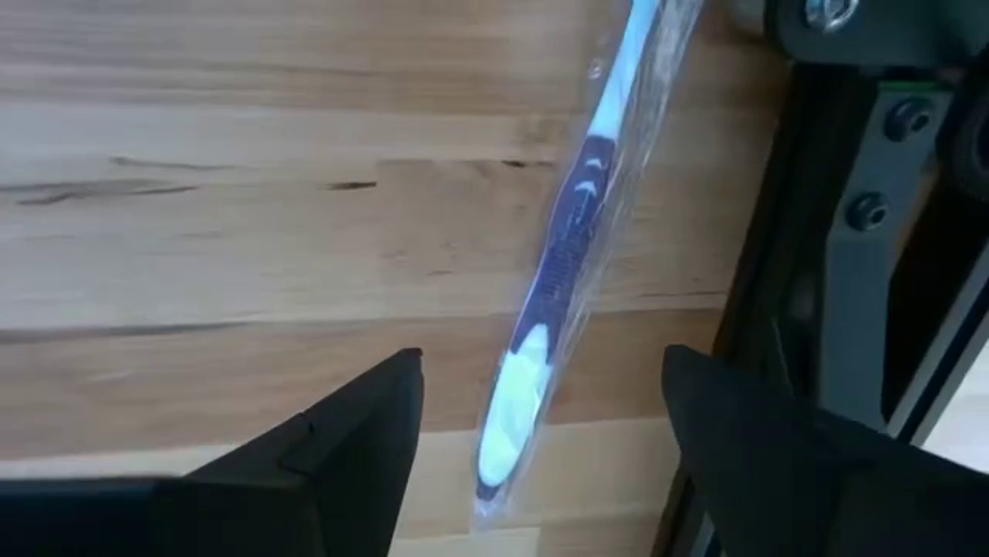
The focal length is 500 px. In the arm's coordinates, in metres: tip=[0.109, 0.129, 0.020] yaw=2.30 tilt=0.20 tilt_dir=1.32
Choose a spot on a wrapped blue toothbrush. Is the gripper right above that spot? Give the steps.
Wrapped blue toothbrush: pixel (564, 254)
Where the gripper would land: (529, 281)
Offset right in the image ≈ 0.011 m
Offset up in the image ≈ 0.008 m
Image right, in the arm's axes = (cos(yaw), sin(yaw)) = (cos(2.30), sin(2.30)) = (-0.666, 0.746)
Image up, in the arm's axes = (-sin(yaw), cos(yaw)) = (-0.746, -0.666)
Move = offset right · image right + offset up · image up = 0.011 · (-0.666, 0.746) + 0.008 · (-0.746, -0.666) = (-0.013, 0.003) m
Target = tip + move = (0.109, 0.129) + (-0.013, 0.003) = (0.096, 0.132) m
Distance to move = √((-0.013)² + 0.003²) = 0.013 m
Lined up (within 0.02 m)? 0.013 < 0.02, so yes
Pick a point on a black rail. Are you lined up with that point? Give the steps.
Black rail: pixel (866, 232)
Where the gripper would land: (529, 281)
Offset right in the image ≈ 0.072 m
Offset up in the image ≈ 0.024 m
Image right, in the arm's axes = (cos(yaw), sin(yaw)) = (cos(2.30), sin(2.30)) = (-0.666, 0.746)
Image up, in the arm's axes = (-sin(yaw), cos(yaw)) = (-0.746, -0.666)
Move = offset right · image right + offset up · image up = 0.072 · (-0.666, 0.746) + 0.024 · (-0.746, -0.666) = (-0.066, 0.038) m
Target = tip + move = (0.109, 0.129) + (-0.066, 0.038) = (0.043, 0.167) m
Distance to move = √((-0.066)² + 0.038²) = 0.076 m
Lined up (within 0.02 m)? 0.076 ≥ 0.02, so no
